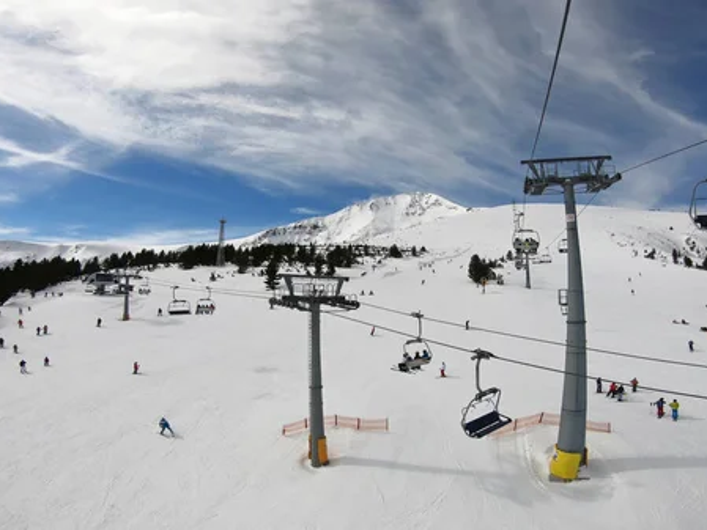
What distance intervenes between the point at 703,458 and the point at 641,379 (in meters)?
11.5

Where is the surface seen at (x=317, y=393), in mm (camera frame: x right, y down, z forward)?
(-1374, 5035, 18411)

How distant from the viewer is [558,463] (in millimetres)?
15589

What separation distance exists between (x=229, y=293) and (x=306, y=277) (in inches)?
1882

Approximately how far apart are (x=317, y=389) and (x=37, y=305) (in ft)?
169

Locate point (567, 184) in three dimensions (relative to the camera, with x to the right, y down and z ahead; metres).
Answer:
(7.64, -2.86, 16.06)

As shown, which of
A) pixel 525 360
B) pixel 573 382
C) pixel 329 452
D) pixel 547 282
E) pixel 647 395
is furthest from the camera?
pixel 547 282

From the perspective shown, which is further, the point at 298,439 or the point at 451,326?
the point at 451,326

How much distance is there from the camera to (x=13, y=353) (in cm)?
3606

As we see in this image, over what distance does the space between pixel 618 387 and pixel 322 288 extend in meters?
17.2

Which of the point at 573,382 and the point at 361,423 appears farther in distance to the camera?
the point at 361,423

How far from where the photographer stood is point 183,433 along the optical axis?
20992 millimetres

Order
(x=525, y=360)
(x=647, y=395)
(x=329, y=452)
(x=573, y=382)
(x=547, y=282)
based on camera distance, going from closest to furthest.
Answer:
(x=573, y=382) → (x=329, y=452) → (x=647, y=395) → (x=525, y=360) → (x=547, y=282)

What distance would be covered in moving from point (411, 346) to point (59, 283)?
2777 inches

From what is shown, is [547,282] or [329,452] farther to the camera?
[547,282]

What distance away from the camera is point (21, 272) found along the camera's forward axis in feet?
254

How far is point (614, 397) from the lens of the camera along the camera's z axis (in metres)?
23.3

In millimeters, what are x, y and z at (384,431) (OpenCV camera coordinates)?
(1391, 7238, 20205)

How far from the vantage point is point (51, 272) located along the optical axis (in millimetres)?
80870

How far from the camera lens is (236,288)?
69302 millimetres

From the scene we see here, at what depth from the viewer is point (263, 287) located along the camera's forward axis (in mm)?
70089

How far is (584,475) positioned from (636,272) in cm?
7226

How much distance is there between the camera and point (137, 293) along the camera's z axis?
63.8 meters
